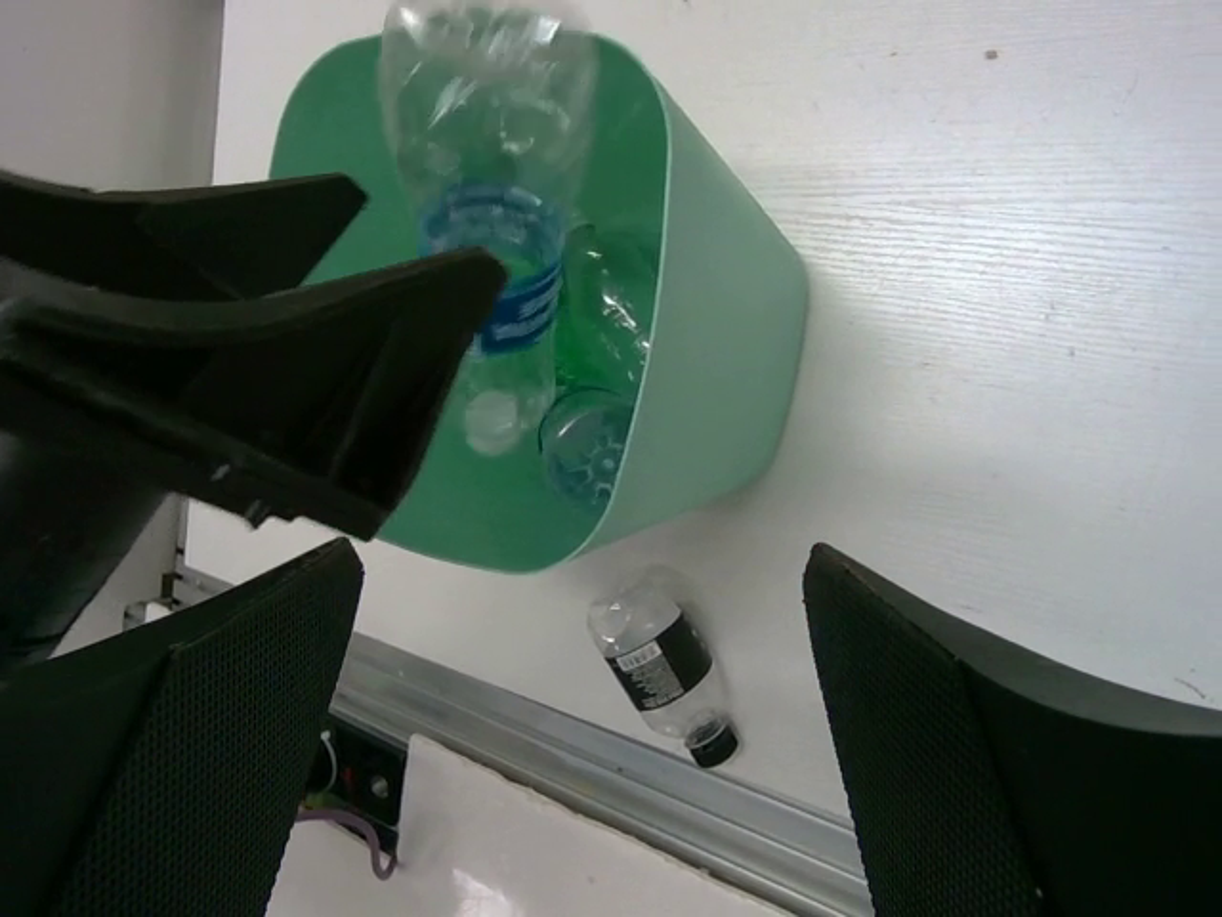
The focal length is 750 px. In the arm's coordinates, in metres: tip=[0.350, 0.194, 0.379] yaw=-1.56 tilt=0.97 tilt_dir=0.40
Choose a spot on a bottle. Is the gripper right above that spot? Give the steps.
Bottle: pixel (642, 631)
Where the gripper would land: (877, 488)
Error right in the picture ~ -0.134 m
Error up in the picture ~ -0.095 m
Picture right, in the arm's axes = (cos(yaw), sin(yaw)) = (cos(-1.56), sin(-1.56)) = (0.011, -1.000)
Picture up, in the arm's axes = (-sin(yaw), cos(yaw)) = (1.000, 0.011)
Move = error right * picture right + error up * picture up = -0.134 * (0.011, -1.000) + (-0.095) * (1.000, 0.011) = (-0.096, 0.133) m
Target = tip + move = (0.350, 0.194) + (-0.096, 0.133) = (0.254, 0.327) m
Length of the move = sqrt((-0.096)**2 + 0.133**2) = 0.164 m
Lined up (within 0.02 m)? 0.164 >= 0.02, so no
